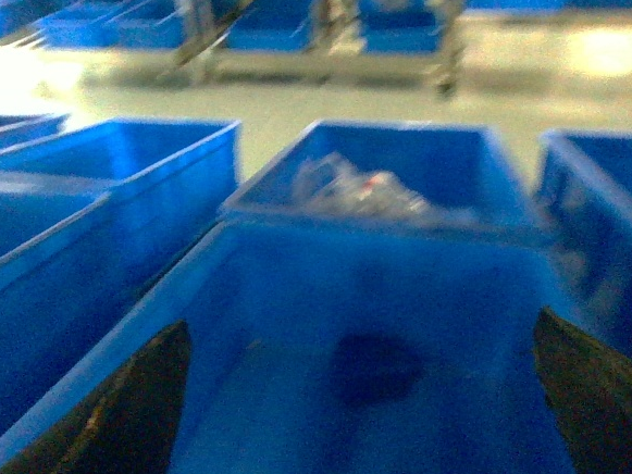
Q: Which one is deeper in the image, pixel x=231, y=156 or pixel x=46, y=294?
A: Pixel x=231, y=156.
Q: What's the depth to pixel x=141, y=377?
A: 3.2 inches.
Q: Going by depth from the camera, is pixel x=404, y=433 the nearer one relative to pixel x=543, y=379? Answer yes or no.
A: No.
